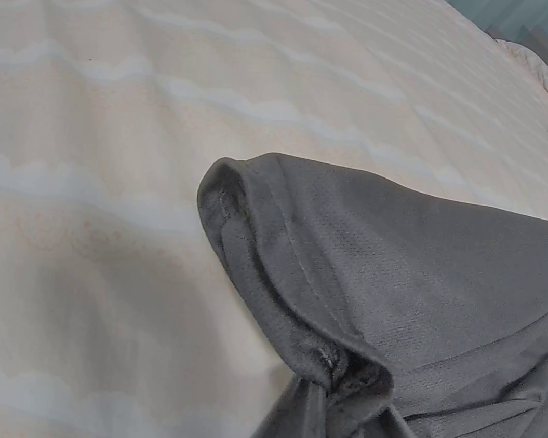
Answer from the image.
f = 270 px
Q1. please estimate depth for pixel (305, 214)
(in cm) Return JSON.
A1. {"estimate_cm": 12.2}

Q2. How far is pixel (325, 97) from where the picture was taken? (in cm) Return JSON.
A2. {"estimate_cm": 17.8}

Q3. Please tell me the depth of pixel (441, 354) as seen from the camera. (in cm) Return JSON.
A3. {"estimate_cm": 11.0}

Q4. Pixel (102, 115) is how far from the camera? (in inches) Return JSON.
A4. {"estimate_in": 4.8}

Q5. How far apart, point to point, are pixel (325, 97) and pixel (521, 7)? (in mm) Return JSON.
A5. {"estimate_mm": 2027}

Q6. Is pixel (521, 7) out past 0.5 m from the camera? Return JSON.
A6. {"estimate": true}

